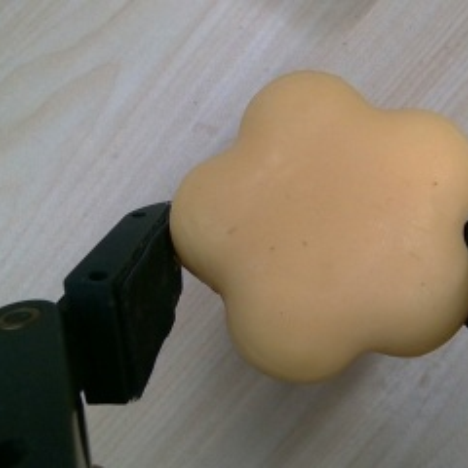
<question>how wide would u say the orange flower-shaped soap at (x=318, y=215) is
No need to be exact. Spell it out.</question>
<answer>six centimetres</answer>
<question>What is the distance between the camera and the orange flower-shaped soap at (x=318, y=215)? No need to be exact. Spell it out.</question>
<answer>eight centimetres</answer>
